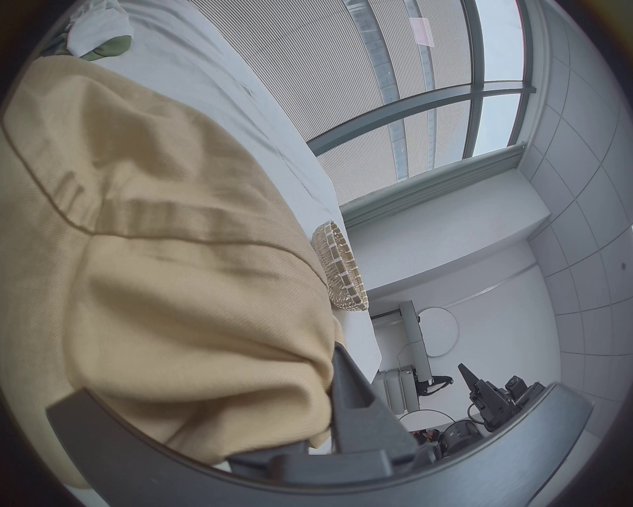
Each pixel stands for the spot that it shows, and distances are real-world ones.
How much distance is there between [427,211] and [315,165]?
1429mm

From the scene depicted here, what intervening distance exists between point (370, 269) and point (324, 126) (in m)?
1.431

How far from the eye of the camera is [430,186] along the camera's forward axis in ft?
5.016

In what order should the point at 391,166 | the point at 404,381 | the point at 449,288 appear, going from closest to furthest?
the point at 391,166, the point at 404,381, the point at 449,288

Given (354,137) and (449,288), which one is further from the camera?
(449,288)

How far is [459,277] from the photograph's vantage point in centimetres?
190.4

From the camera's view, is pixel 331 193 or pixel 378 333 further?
pixel 378 333

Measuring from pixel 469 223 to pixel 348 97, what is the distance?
1741 millimetres

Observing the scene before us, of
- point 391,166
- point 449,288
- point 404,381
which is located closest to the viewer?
point 391,166

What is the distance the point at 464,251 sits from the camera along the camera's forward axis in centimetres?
145.4

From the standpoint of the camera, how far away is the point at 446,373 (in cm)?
158.4

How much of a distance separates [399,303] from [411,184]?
153.3 cm

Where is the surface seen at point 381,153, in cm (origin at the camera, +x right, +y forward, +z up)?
(56.1, 128.5, 86.0)

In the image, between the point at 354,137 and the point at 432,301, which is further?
the point at 432,301

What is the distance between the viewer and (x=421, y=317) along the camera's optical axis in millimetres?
2007

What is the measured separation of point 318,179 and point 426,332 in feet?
7.514

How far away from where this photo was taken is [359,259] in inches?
73.87

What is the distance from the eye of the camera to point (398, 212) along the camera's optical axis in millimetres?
1817

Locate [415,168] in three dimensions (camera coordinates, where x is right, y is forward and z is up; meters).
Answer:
(0.991, 1.456, 0.858)

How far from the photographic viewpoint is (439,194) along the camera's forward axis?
1637mm

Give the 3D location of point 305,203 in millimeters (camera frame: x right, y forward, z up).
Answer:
(-36, 558, 171)

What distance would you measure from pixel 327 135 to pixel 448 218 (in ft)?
5.045

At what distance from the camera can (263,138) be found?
0.412 m
